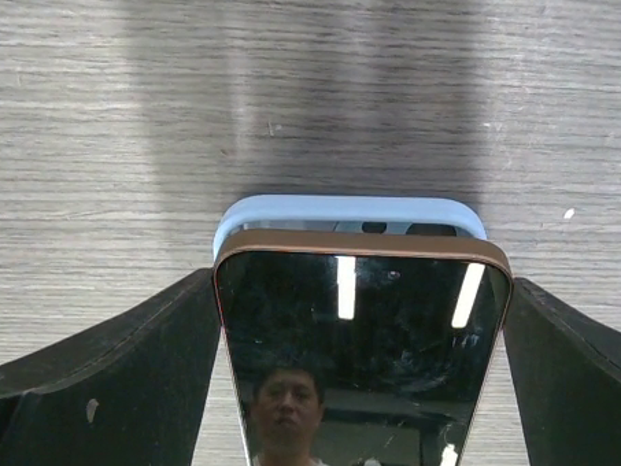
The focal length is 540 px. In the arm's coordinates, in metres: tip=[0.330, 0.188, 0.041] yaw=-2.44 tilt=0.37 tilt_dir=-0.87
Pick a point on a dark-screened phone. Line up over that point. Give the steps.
Dark-screened phone: pixel (359, 403)
Going straight down, the gripper lands at: (360, 289)
Error right in the image ≈ 0.000 m
Error up in the image ≈ -0.034 m
Image right, in the arm's axes = (cos(yaw), sin(yaw)) = (cos(-2.44), sin(-2.44)) = (-0.764, -0.645)
Image up, in the arm's axes = (-sin(yaw), cos(yaw)) = (0.645, -0.764)
Move = error right · image right + error up · image up = 0.000 · (-0.764, -0.645) + (-0.034) · (0.645, -0.764) = (-0.022, 0.026) m
Goal = tip + move = (0.330, 0.188) + (-0.022, 0.026) = (0.308, 0.214) m
Distance to move = √((-0.022)² + 0.026²) = 0.034 m
Lined up already (within 0.02 m)? 0.034 ≥ 0.02, so no
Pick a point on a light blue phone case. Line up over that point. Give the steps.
Light blue phone case: pixel (348, 211)
Going straight down, the gripper lands at: (360, 289)
Error right in the image ≈ -0.004 m
Error up in the image ≈ 0.017 m
Image right, in the arm's axes = (cos(yaw), sin(yaw)) = (cos(-2.44), sin(-2.44)) = (-0.764, -0.645)
Image up, in the arm's axes = (-sin(yaw), cos(yaw)) = (0.645, -0.764)
Move = error right · image right + error up · image up = -0.004 · (-0.764, -0.645) + 0.017 · (0.645, -0.764) = (0.014, -0.010) m
Goal = tip + move = (0.330, 0.188) + (0.014, -0.010) = (0.344, 0.178) m
Distance to move = √(0.014² + (-0.010)²) = 0.017 m
Lined up already (within 0.02 m)? 0.017 < 0.02, so yes
